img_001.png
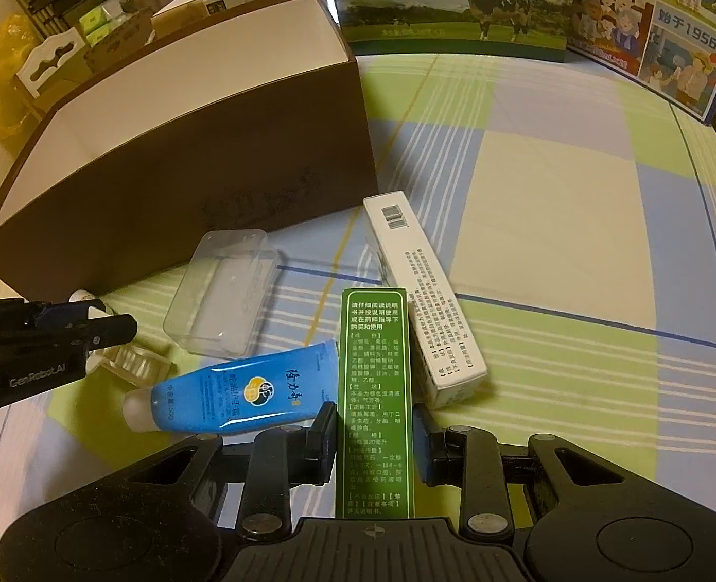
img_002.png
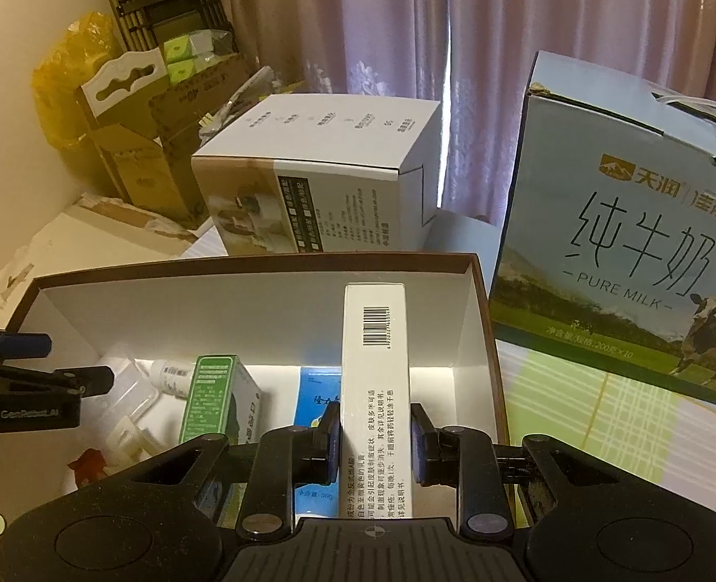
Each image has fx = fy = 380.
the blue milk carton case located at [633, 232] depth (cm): 17
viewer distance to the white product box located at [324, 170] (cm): 25
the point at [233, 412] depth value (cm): 23
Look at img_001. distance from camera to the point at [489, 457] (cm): 8
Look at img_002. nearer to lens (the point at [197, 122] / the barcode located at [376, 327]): barcode located at [376, 327]
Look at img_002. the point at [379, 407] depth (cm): 12
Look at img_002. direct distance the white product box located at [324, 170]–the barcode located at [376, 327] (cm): 15
